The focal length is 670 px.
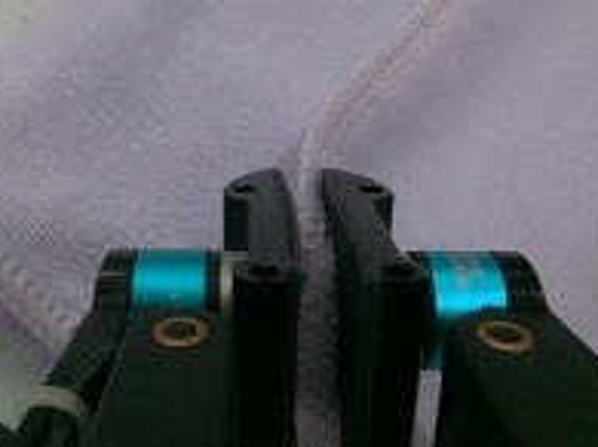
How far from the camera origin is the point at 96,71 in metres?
0.133

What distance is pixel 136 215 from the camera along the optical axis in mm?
118

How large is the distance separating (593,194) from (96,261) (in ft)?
0.323

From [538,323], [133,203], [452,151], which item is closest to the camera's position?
[538,323]

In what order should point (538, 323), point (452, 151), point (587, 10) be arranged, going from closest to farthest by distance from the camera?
point (538, 323) → point (452, 151) → point (587, 10)

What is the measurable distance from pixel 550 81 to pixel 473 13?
25mm

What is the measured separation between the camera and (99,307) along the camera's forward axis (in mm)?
81

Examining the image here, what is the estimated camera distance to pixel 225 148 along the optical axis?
133 mm

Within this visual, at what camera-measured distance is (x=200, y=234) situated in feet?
0.393

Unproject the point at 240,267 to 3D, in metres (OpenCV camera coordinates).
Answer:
(-0.007, 0.005, 0.082)

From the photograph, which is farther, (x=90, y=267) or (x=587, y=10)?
(x=587, y=10)

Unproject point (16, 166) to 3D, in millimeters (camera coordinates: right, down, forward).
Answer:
(-49, -10, 110)

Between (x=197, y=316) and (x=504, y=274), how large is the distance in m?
0.038

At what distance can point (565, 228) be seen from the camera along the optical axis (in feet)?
0.437

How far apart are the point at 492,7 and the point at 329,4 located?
42mm

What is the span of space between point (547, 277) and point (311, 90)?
2.40 inches

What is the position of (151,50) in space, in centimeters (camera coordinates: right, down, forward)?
(-3.2, -3.8, 14.3)

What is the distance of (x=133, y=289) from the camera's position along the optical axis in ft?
0.269

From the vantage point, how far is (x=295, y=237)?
0.093m

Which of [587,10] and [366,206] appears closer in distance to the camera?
[366,206]

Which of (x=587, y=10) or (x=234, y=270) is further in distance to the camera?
(x=587, y=10)

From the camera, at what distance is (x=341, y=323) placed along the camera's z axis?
0.308 ft

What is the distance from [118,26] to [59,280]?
0.220 feet
